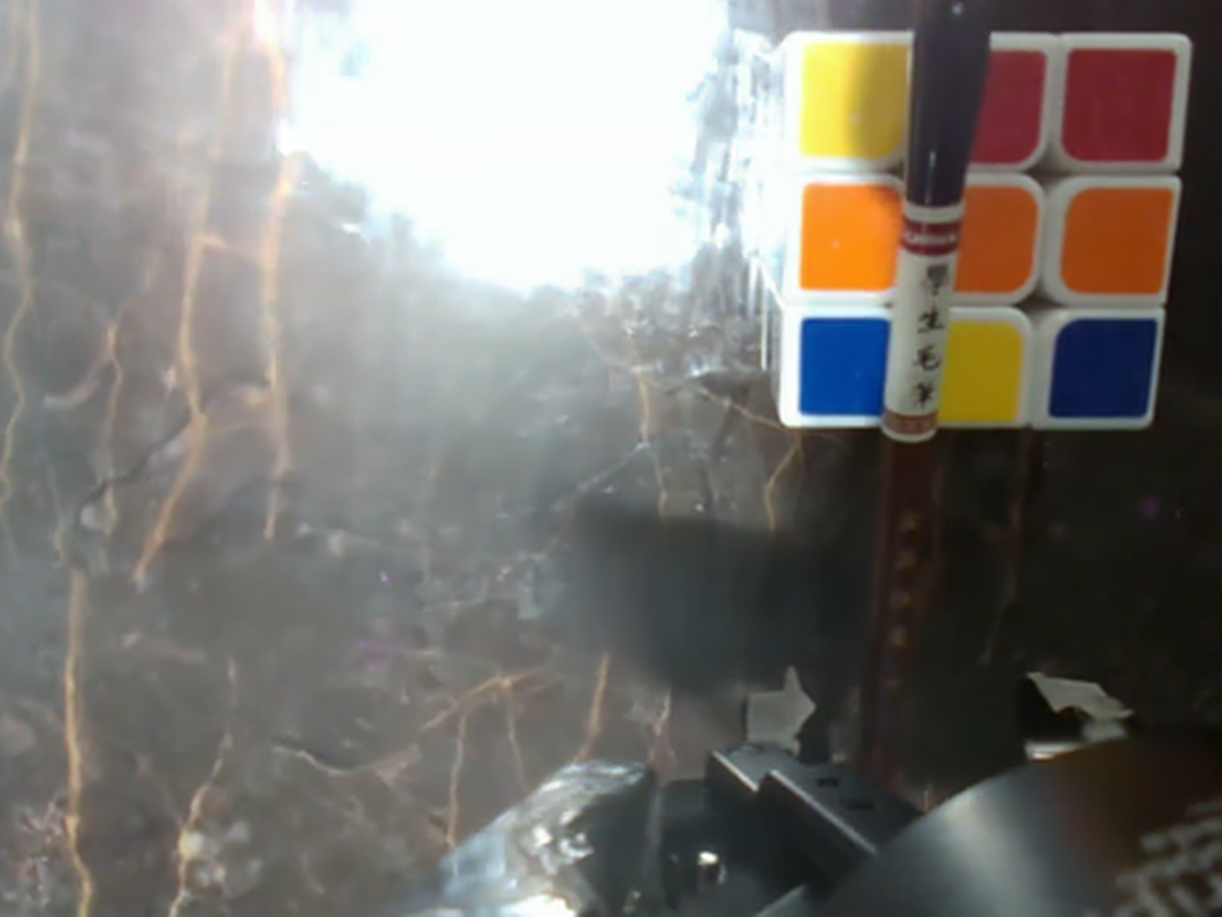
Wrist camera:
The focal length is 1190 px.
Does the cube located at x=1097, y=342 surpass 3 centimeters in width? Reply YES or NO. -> NO
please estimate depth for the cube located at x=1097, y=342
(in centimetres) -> 17.1 centimeters
